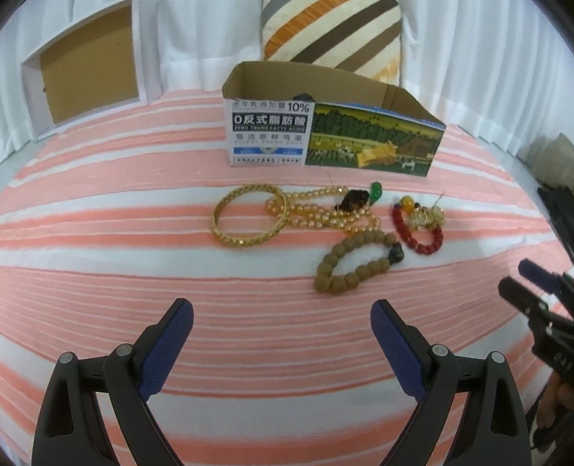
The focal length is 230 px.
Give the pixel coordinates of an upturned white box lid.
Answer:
(83, 67)

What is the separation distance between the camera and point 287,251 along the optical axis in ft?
0.58

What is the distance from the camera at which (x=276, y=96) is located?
0.36 metres

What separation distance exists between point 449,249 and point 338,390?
0.18 m

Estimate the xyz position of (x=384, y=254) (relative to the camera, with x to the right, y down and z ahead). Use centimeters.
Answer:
(8.4, 1.8, 18.6)

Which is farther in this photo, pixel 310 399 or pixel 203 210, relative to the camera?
pixel 203 210

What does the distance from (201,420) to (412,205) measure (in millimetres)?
262

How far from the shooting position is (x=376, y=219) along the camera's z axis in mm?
209

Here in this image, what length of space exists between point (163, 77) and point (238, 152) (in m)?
0.49

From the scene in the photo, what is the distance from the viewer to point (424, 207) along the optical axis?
0.748 ft

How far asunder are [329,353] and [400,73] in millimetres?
719

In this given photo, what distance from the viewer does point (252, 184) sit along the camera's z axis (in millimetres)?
227

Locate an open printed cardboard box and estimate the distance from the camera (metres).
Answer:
[332, 138], 0.238 metres

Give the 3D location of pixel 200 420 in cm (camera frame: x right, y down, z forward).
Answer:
(-4.7, 10.3, 9.0)

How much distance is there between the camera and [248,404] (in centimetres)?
10.1

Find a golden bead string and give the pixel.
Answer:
(320,214)

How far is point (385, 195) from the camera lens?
24.5 centimetres

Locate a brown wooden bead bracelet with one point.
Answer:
(354, 265)

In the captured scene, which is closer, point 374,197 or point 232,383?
point 232,383

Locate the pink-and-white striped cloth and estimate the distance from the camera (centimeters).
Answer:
[94, 289], 13.1 centimeters

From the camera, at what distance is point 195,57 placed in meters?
0.44

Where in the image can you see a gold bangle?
(249,219)

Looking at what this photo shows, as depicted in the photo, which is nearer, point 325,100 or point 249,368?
point 249,368
